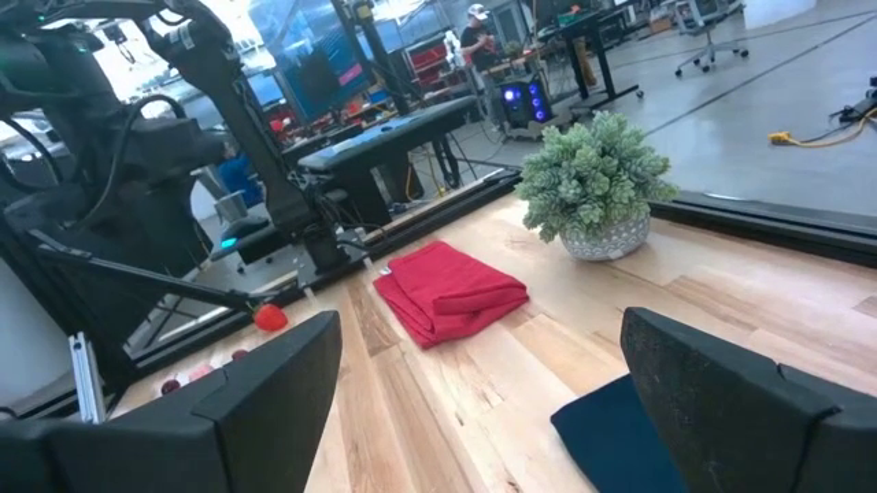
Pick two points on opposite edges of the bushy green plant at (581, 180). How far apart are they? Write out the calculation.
Physical size ≈ 13.5 cm
Edge pixels: (522, 198), (662, 156)
Apparent size = sqrt((662 - 522)^2 + (198 - 156)^2) = 146 px
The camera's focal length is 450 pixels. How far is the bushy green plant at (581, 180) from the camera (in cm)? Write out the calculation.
Distance from the camera = focal length * physical size / apparent size = 450 * 13.5 / 146 = 41.6 cm
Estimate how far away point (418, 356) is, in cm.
45.1
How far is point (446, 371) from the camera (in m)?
0.412
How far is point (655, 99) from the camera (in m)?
3.863
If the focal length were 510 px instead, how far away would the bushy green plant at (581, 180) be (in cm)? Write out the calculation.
Distance from the camera = focal length * physical size / apparent size = 510 * 13.5 / 146 = 47.2 cm
